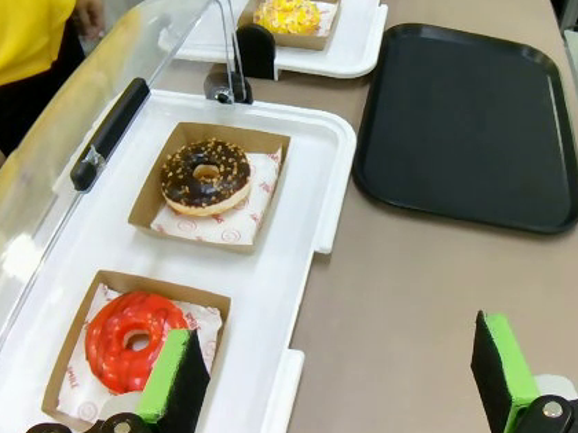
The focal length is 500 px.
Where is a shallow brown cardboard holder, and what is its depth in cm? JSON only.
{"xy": [121, 282], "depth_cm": 42.8}
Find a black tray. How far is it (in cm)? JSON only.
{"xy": [467, 134], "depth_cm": 58.0}
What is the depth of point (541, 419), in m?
0.090
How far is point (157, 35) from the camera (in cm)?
39.2
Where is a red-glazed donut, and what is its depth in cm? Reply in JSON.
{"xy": [136, 314], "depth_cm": 39.5}
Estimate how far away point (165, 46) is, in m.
0.382
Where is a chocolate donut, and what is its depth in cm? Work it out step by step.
Location: (207, 176)
Edge pixels: (161, 177), (249, 177)
Span in pixels = 249 − 161 = 88 px
Physical span ≈ 9.2 cm
Distance = focal length × physical span / span in pixels = 500 × 9.2 / 88 = 52.3 cm
